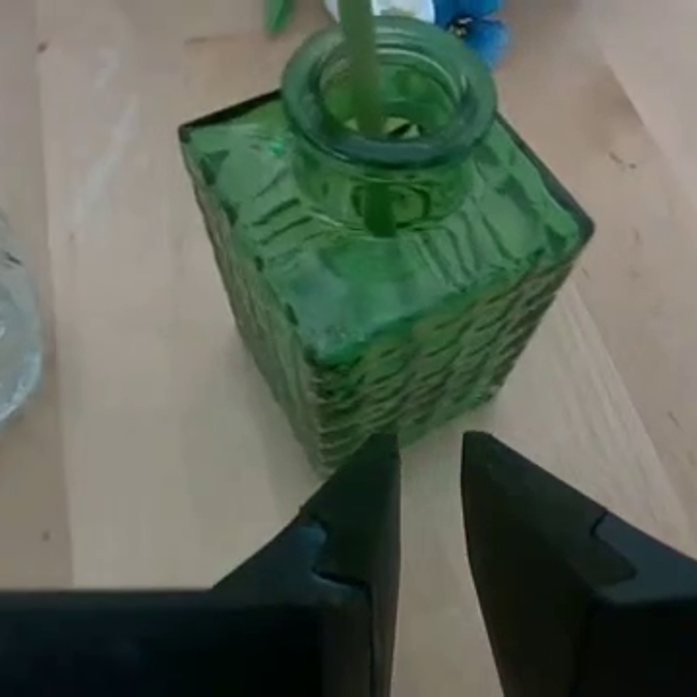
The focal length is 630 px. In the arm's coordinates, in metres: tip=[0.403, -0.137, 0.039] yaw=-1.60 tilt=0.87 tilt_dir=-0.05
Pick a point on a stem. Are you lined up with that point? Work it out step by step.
Stem: at (363, 68)
Spot straight below the gripper: (412, 517)
Error right in the picture ≈ -0.013 m
Error up in the picture ≈ 0.043 m
Picture right, in the arm's axes = (cos(yaw), sin(yaw)) = (cos(-1.60), sin(-1.60)) = (-0.029, -1.000)
Picture up, in the arm's axes = (-sin(yaw), cos(yaw)) = (1.000, -0.029)
Move = error right · picture right + error up · picture up = -0.013 · (-0.029, -1.000) + 0.043 · (1.000, -0.029) = (0.043, 0.012) m
Goal = tip + move = (0.403, -0.137) + (0.043, 0.012) = (0.446, -0.125) m
Distance to move = √(0.043² + 0.012²) = 0.045 m
Lined up (within 0.02 m)? 0.045 ≥ 0.02, so no
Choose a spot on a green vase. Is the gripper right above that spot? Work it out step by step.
Green vase: at (388, 241)
Spot straight below the gripper: (412, 517)
Error right in the picture ≈ -0.009 m
Error up in the picture ≈ 0.025 m
Picture right, in the arm's axes = (cos(yaw), sin(yaw)) = (cos(-1.60), sin(-1.60)) = (-0.029, -1.000)
Picture up, in the arm's axes = (-sin(yaw), cos(yaw)) = (1.000, -0.029)
Move = error right · picture right + error up · picture up = -0.009 · (-0.029, -1.000) + 0.025 · (1.000, -0.029) = (0.025, 0.008) m
Goal = tip + move = (0.403, -0.137) + (0.025, 0.008) = (0.428, -0.129) m
Distance to move = √(0.025² + 0.008²) = 0.026 m
Lined up (within 0.02 m)? 0.026 ≥ 0.02, so no
